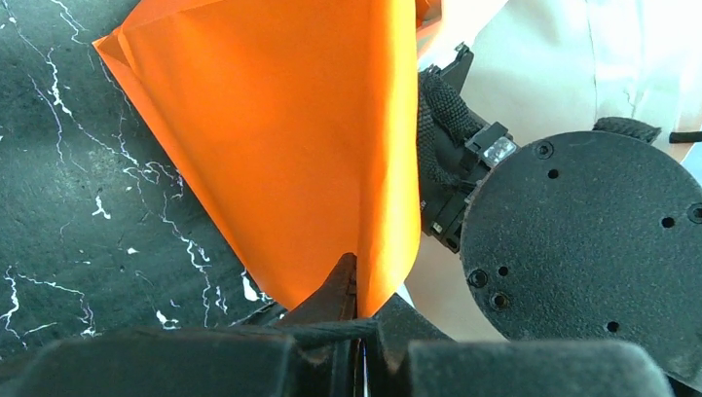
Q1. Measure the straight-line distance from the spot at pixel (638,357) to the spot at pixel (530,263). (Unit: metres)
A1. Around 0.068 metres

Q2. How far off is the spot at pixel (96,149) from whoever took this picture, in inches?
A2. Around 9.9 inches

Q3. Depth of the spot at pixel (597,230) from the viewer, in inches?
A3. Around 3.6 inches

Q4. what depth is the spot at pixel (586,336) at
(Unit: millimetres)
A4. Around 91 millimetres

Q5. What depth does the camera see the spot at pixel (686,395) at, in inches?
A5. Around 3.4 inches

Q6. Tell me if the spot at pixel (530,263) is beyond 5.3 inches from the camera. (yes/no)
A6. No

